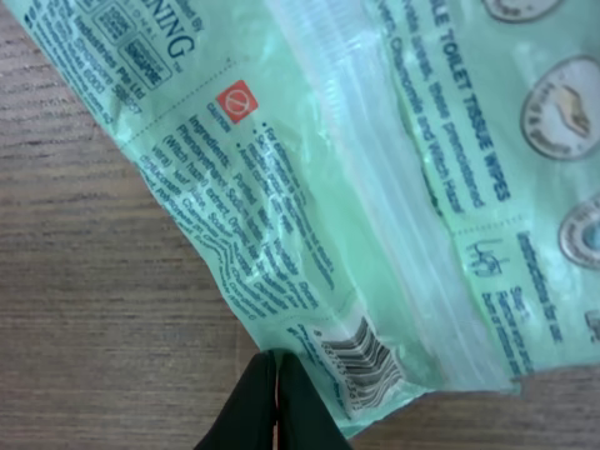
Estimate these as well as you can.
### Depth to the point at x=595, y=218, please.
8.1 cm

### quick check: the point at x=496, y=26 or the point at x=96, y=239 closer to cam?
the point at x=496, y=26

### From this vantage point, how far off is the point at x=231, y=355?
10.6 cm

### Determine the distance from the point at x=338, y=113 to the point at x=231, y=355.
6.7 cm

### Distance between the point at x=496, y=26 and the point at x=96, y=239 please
9.7 cm

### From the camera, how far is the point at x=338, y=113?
8.1 cm

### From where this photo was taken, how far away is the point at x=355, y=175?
8.4 cm

